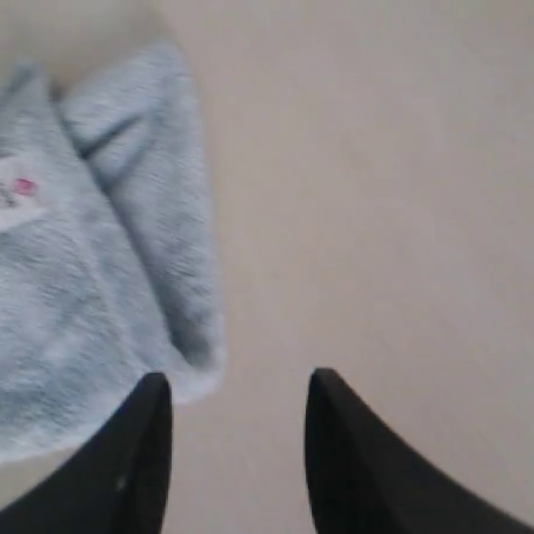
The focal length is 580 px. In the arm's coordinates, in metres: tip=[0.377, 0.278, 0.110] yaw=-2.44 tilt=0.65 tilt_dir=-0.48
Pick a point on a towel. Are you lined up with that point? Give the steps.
Towel: at (20, 295)
Spot straight below the gripper: (309, 407)
Offset right in the image ≈ -0.110 m
Offset up in the image ≈ 0.040 m
Image right, in the arm's axes = (cos(yaw), sin(yaw)) = (cos(-2.44), sin(-2.44)) = (-0.764, -0.645)
Image up, in the arm's axes = (-sin(yaw), cos(yaw)) = (0.645, -0.764)
Move = offset right × image right + offset up × image up = -0.110 × (-0.764, -0.645) + 0.040 × (0.645, -0.764) = (0.110, 0.040) m
New position = tip + move = (0.377, 0.278) + (0.110, 0.040) = (0.487, 0.318) m
Length of the move = √(0.110² + 0.040²) = 0.117 m
Lined up (within 0.02 m)? 0.117 ≥ 0.02, so no
